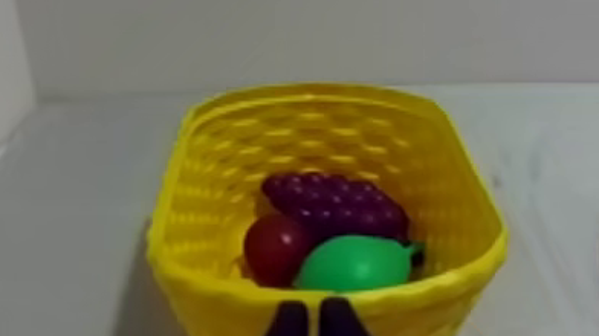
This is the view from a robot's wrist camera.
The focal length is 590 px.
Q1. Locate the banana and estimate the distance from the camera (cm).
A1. banana not visible

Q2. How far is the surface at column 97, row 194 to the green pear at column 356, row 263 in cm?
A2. 28.3 cm

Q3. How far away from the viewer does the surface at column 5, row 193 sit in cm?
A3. 53.9 cm

